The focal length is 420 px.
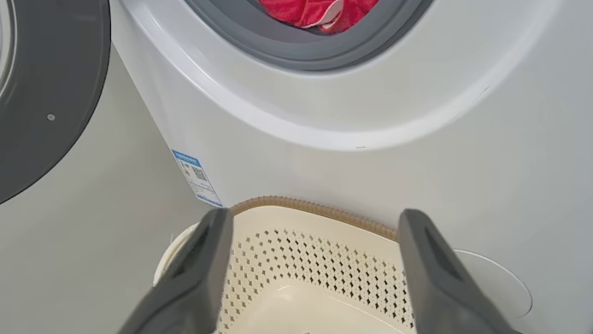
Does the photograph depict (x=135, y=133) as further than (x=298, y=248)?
Yes

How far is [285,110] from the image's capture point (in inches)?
18.21

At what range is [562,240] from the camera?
327 mm

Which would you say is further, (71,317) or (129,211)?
(129,211)

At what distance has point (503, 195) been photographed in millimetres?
335

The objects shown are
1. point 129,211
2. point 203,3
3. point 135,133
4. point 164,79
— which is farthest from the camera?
point 135,133

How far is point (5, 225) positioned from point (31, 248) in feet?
0.481

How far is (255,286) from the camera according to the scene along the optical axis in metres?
0.573

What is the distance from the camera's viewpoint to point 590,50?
23.5 cm

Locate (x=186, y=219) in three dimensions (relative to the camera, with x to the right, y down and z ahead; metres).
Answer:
(-0.201, 0.097, 0.762)

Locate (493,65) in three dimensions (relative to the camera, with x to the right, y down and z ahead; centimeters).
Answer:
(13.4, -6.9, 28.4)

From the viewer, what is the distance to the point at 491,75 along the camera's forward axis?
0.939ft

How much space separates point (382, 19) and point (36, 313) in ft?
2.282

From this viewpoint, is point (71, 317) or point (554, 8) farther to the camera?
point (71, 317)

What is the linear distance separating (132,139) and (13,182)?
581 millimetres

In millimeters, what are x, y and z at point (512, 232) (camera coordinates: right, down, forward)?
(186, 57, 354)

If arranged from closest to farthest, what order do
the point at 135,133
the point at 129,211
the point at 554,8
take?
the point at 554,8 → the point at 129,211 → the point at 135,133

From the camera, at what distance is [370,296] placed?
0.515 m

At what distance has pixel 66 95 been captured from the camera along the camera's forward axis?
47.7cm

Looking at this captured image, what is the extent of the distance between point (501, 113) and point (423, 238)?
238 mm

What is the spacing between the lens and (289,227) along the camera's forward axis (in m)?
0.533

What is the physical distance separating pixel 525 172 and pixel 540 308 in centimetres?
16.9

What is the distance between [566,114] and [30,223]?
3.210 ft
